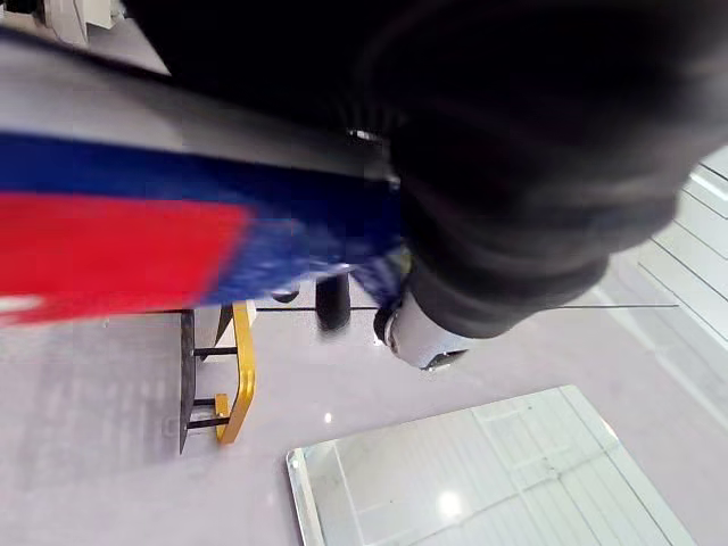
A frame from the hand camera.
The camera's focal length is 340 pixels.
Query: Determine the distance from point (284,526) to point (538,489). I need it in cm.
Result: Approximately 33.4 cm.
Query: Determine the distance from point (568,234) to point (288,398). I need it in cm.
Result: Approximately 37.7 cm.
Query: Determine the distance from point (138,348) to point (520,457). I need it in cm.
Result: Approximately 49.2 cm.
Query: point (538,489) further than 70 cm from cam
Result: no
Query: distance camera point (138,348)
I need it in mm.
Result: 357 mm from the camera.
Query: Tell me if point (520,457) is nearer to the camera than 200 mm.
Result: no
